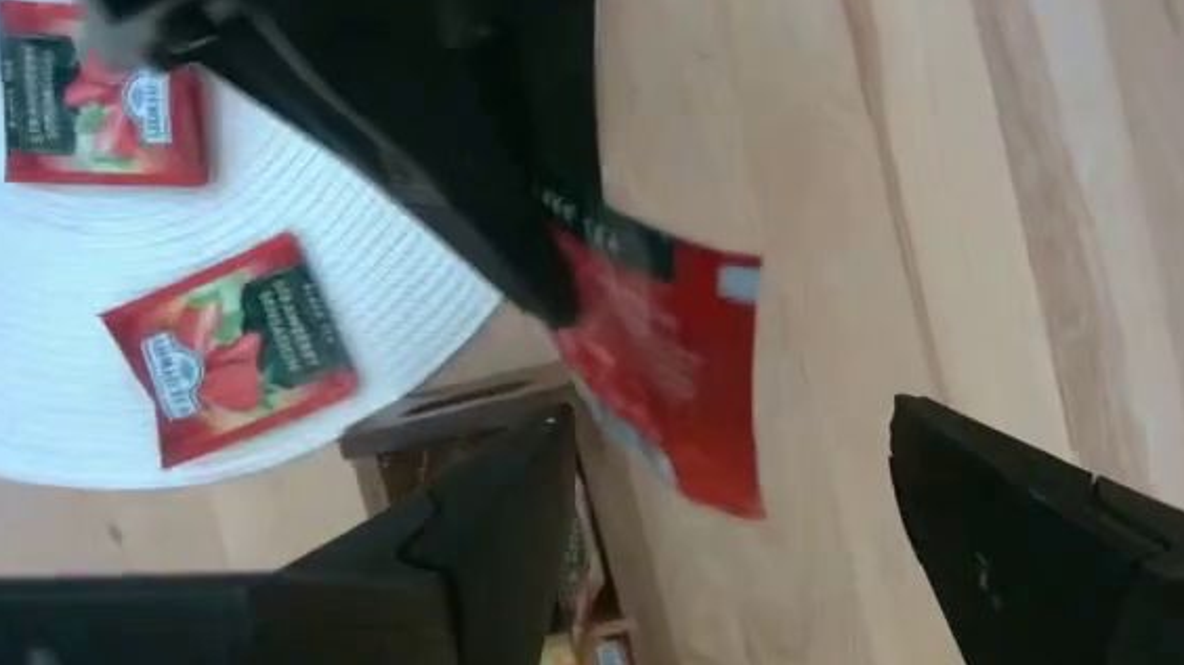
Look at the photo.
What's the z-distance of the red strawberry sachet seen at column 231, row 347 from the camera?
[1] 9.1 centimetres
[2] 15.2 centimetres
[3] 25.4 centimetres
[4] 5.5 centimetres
3
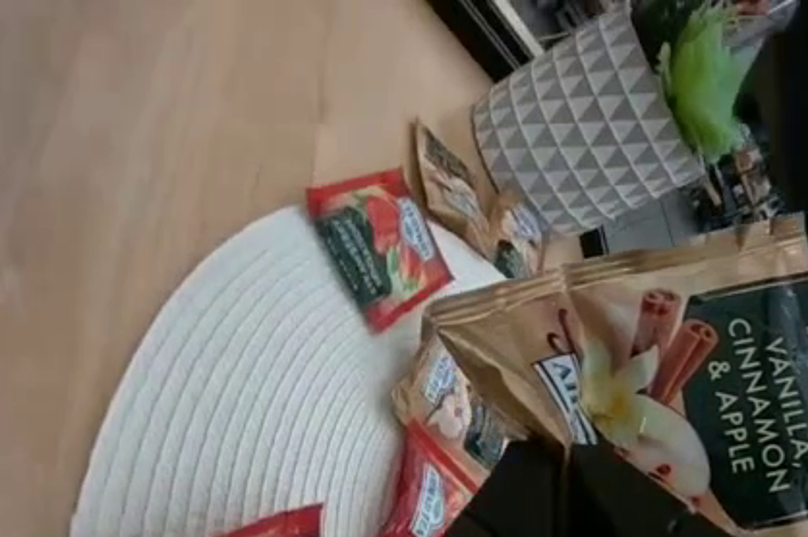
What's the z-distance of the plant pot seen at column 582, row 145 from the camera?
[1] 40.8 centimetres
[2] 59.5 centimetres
1
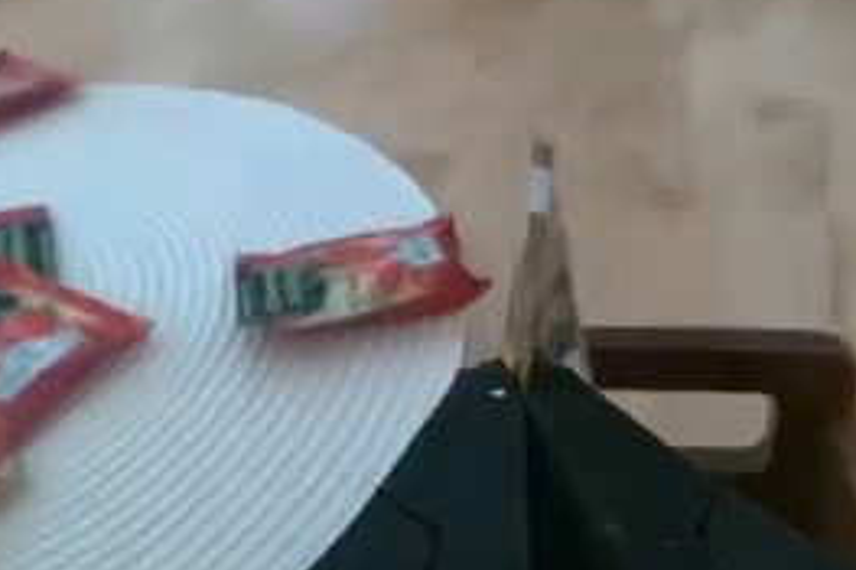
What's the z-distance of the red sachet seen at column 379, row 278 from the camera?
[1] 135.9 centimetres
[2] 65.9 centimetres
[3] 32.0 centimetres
3
